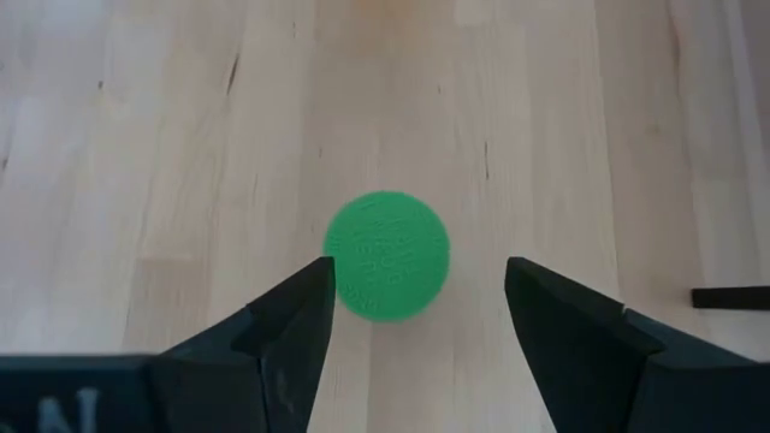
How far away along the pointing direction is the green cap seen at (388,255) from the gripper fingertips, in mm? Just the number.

19

